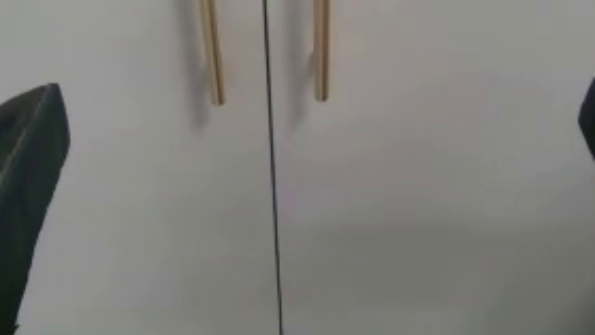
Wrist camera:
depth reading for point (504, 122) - 61.1 cm
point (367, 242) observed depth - 70.8 cm
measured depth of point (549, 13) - 53.3 cm
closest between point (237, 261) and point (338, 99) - point (338, 99)
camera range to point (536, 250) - 74.3 cm
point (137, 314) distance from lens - 75.5 cm
